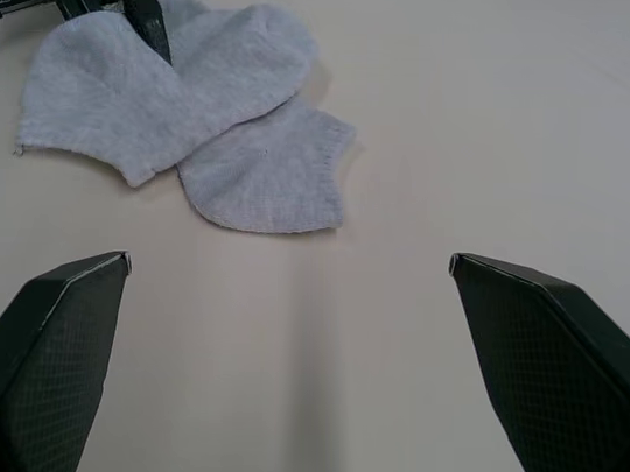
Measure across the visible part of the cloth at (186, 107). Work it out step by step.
Actual size ≈ 17.3 cm
Opposite edges: (26, 85), (354, 132)
Size in the image = sqrt((354 - 26)^2 + (132 - 85)^2) = 331 px
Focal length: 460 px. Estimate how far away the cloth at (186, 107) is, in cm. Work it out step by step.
Depth = focal length * actual size / size in the image = 460 * 17.3 / 331 = 24.0 cm
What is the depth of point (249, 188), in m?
0.206
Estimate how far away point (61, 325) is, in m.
0.068
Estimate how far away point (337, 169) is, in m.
0.220
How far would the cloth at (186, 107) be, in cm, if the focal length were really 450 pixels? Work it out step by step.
Depth = focal length * actual size / size in the image = 450 * 17.3 / 331 = 23.5 cm
